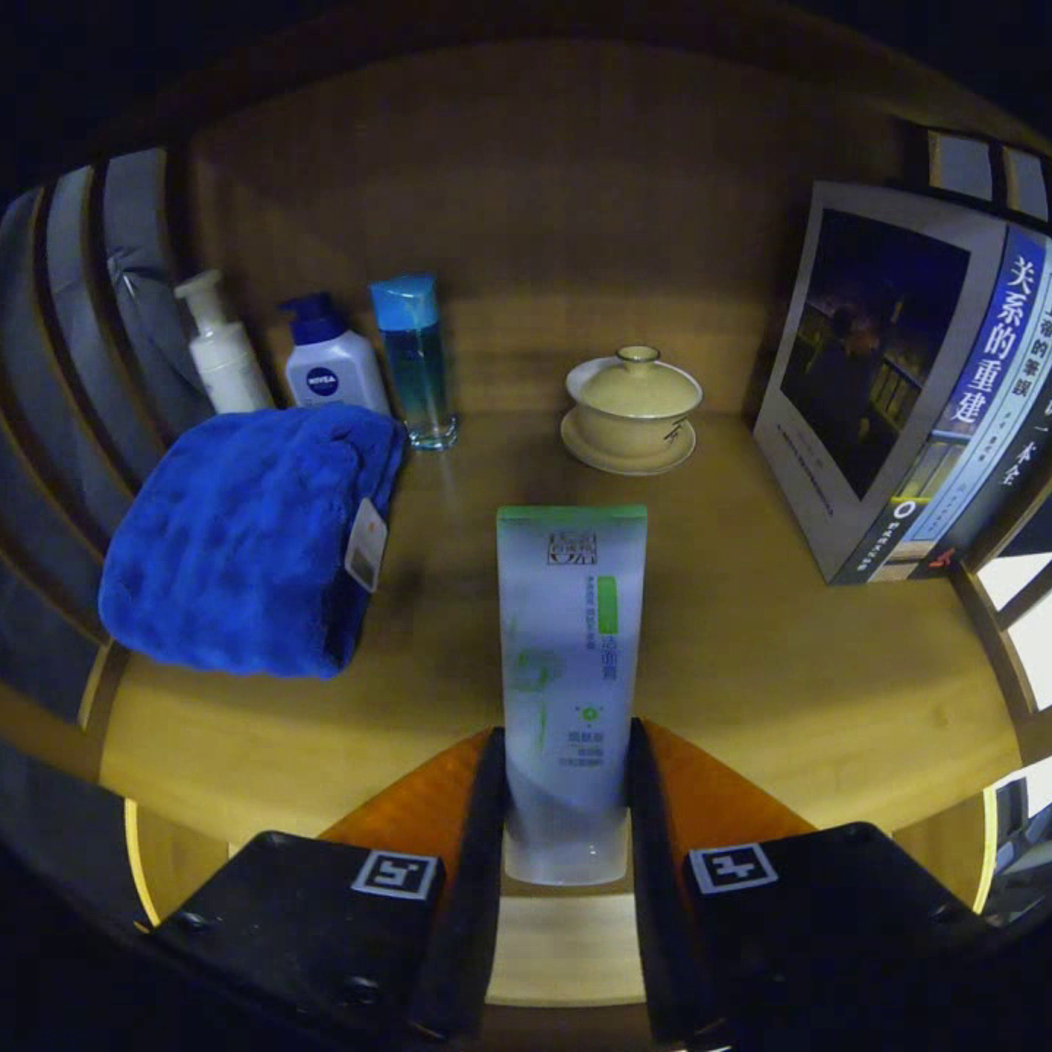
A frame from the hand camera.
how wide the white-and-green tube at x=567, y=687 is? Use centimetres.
Best guess: 3.4 cm.
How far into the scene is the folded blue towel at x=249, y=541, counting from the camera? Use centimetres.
Somewhere near 20.3 cm.
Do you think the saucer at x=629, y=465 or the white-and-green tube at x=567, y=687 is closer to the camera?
The white-and-green tube sits closer.
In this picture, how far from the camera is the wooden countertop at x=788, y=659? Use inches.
Approximately 8.8 in.
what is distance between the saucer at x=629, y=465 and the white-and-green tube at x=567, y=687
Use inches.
That's roughly 8.6 in.
